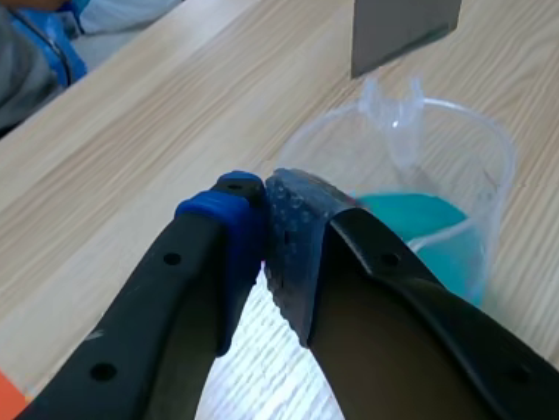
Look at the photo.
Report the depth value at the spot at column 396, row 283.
Around 85 mm
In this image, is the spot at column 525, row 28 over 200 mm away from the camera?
Yes
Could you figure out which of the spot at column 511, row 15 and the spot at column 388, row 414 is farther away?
The spot at column 511, row 15
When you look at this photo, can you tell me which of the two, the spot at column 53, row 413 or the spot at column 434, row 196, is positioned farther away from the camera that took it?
The spot at column 434, row 196
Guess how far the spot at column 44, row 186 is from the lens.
Around 396 mm
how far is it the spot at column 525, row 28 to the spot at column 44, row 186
Around 363 mm
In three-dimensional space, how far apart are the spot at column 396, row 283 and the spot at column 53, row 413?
Around 48 mm
